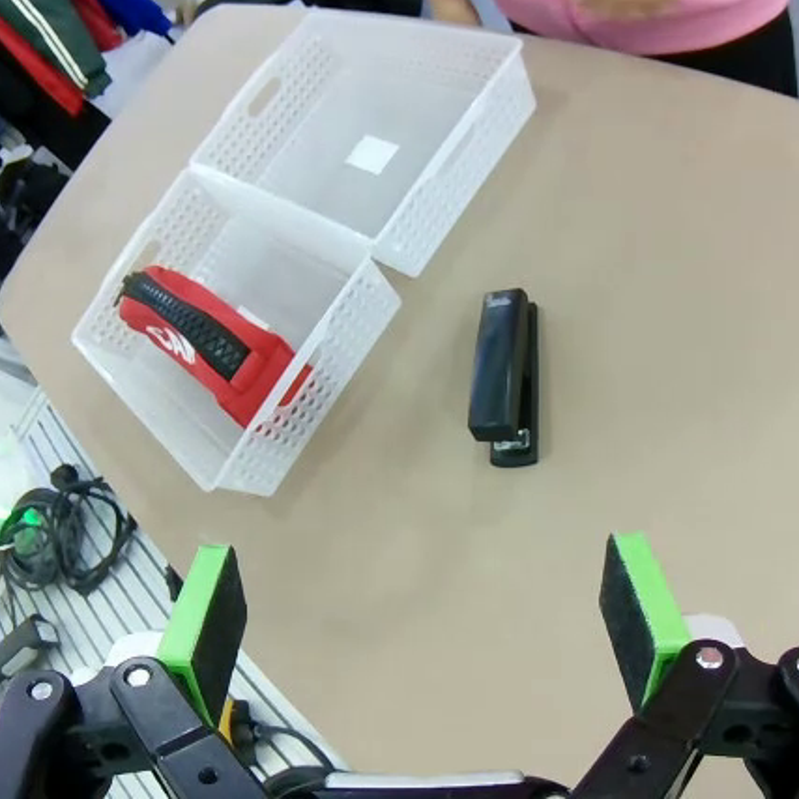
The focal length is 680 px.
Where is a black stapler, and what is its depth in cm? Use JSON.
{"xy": [506, 388], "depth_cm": 41.7}
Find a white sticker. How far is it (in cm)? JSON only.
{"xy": [371, 154], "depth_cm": 63.3}
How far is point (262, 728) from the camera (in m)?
0.59
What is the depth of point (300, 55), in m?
0.67
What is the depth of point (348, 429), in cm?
52.4
